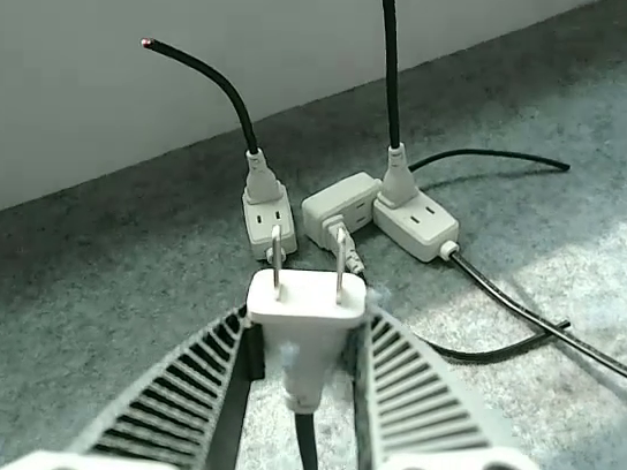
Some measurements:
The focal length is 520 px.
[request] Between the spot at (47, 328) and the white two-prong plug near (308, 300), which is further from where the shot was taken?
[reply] the spot at (47, 328)
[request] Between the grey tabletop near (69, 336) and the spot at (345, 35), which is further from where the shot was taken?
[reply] the spot at (345, 35)
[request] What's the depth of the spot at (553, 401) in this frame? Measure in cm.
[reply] about 24.3 cm
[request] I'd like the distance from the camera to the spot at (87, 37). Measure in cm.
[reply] about 34.8 cm
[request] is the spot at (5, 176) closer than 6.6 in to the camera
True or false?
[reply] false
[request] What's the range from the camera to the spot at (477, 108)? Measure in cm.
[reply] about 40.9 cm
